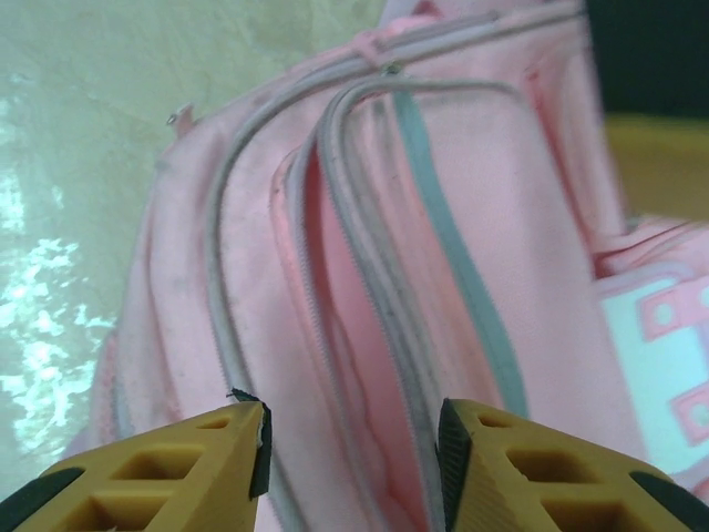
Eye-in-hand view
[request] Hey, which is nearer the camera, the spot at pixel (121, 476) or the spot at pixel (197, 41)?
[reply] the spot at pixel (121, 476)
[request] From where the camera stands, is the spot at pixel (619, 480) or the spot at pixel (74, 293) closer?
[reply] the spot at pixel (619, 480)
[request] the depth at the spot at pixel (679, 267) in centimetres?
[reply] approximately 25.1 centimeters
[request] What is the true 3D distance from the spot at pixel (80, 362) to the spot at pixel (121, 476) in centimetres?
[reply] approximately 20.0 centimeters
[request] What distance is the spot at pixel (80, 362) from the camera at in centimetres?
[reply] approximately 22.9 centimeters
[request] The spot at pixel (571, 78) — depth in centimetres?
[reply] approximately 22.6 centimeters
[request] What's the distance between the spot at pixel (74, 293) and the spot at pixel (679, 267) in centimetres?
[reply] approximately 33.9 centimeters
